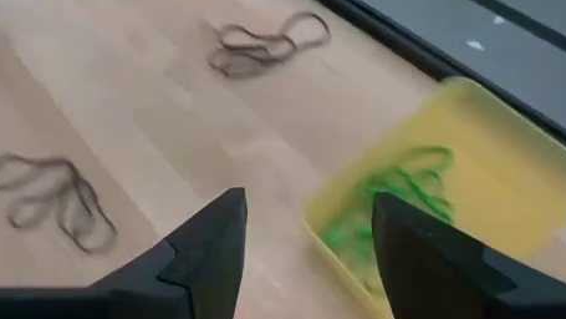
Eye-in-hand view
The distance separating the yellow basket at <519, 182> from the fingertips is 31 cm.
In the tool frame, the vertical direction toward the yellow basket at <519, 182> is down.
